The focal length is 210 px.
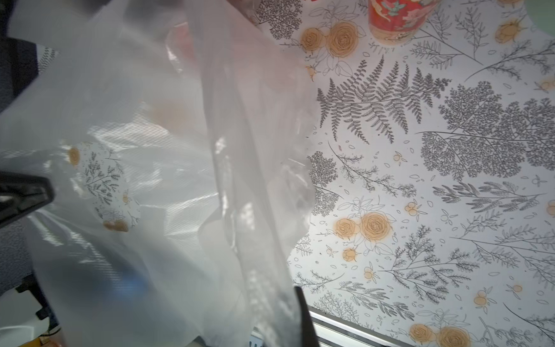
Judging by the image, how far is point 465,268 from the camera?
0.870 feet

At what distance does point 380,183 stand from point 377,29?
17.2 cm

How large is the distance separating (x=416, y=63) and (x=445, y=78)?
0.037 metres

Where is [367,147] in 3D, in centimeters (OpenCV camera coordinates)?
(12.4, -3.3, 28.6)

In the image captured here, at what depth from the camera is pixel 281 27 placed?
30.2 centimetres

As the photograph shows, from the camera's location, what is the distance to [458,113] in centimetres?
24.7

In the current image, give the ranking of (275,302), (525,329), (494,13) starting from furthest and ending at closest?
1. (525,329)
2. (494,13)
3. (275,302)

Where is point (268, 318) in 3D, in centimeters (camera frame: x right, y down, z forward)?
(-0.3, 4.8, 7.4)

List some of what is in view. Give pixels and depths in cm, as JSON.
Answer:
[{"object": "red cup", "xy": [399, 16], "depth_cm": 18.9}]

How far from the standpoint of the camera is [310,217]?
0.323 metres

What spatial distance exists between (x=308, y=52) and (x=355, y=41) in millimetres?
61

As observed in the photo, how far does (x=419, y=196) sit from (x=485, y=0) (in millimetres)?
215

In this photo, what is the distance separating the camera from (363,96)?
0.917ft

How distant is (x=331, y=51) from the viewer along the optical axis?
0.285 metres

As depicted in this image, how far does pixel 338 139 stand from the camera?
0.974 ft

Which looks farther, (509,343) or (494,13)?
(509,343)

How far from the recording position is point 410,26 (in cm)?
20.4

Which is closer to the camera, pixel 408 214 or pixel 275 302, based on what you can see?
pixel 275 302
